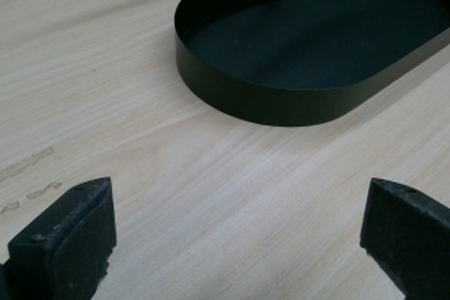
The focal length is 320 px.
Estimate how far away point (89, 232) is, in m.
0.077
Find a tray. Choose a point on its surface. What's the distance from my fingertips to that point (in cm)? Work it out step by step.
Where the fingertips would meet: at (238, 195), depth ≈ 11.4 cm
Tray: at (284, 61), depth ≈ 24.8 cm
Forward = object depth − fingertip depth = 24.8 − 11.4 = 13.4 cm
Right of the fingertips ≈ 4.8 cm
Down from the fingertips ≈ -9.6 cm
Distance = √(forward² + right² + down²) = √(13.4² + 4.8² + (-9.6)²) = 17.2 cm
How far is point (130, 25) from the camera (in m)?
0.276
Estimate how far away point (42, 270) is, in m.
0.063
